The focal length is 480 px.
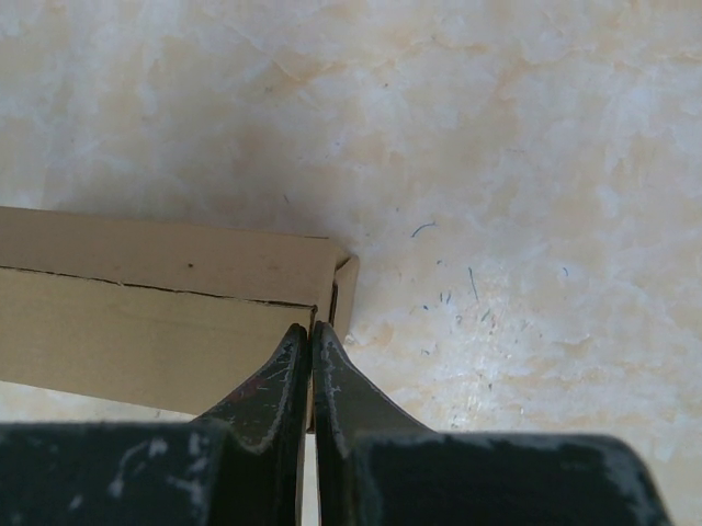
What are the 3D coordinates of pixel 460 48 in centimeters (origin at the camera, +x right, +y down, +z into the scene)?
(7.8, -15.4, 34.4)

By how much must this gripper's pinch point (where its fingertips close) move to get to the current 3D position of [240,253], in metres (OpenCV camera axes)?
(-0.031, -0.025, 0.037)

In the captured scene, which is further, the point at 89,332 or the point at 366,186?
the point at 366,186

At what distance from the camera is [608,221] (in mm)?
348

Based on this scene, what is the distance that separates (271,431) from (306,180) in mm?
303

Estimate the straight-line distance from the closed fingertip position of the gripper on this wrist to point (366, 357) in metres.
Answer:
0.225

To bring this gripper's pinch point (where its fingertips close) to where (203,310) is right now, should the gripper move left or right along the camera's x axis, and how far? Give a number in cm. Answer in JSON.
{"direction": "left", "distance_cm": 4.2}

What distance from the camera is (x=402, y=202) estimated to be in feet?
1.165

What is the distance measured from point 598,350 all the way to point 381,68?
261mm

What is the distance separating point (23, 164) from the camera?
369mm

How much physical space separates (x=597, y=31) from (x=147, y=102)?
1.090 ft

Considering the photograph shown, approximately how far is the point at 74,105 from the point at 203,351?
0.296m

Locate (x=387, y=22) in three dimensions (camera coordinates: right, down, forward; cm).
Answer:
(2.6, -17.5, 34.6)

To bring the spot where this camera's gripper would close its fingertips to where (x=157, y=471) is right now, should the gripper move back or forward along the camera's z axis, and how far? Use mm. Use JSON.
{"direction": "back", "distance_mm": 118}

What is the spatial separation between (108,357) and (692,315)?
1.247 feet

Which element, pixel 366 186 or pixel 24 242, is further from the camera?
pixel 366 186

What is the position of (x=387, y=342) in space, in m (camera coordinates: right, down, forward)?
(0.027, 0.061, 0.364)

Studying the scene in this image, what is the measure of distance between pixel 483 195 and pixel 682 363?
0.188 m

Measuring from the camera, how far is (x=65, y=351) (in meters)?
0.183

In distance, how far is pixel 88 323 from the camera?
0.179 meters

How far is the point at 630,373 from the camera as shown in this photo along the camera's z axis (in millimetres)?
356

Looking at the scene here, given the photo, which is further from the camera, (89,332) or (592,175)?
(592,175)

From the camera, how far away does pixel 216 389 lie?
17.8 centimetres

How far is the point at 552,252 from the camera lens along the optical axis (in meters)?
0.352

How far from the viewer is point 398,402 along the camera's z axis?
36.8 cm
